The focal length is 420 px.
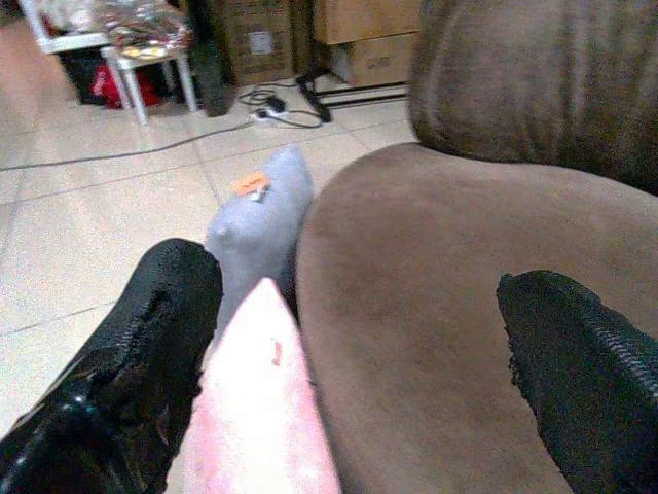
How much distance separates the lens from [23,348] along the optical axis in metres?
0.864

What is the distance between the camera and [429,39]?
58.8cm

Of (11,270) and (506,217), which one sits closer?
(506,217)

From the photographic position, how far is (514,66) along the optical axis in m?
0.562

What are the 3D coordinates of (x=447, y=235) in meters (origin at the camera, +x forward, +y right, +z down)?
(0.444, 0.124, -0.010)

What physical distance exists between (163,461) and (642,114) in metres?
0.676

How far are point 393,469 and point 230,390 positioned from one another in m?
0.167

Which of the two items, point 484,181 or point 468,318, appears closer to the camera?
point 468,318

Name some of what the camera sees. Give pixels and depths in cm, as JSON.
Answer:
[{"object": "pink pillow", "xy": [261, 412], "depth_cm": 36.5}, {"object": "grey pillow", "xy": [261, 221], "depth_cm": 50.8}]

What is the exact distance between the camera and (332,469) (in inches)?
13.45

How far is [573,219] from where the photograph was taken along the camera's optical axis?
474mm

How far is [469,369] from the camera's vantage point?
327 millimetres

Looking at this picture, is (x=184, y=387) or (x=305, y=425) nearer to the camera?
(x=184, y=387)

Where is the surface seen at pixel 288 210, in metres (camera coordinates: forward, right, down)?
(0.552, -0.056, -0.045)

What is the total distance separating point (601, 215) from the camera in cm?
48.7

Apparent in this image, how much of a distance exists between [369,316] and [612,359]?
323mm

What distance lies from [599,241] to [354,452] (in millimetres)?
336

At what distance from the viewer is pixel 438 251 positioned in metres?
0.426
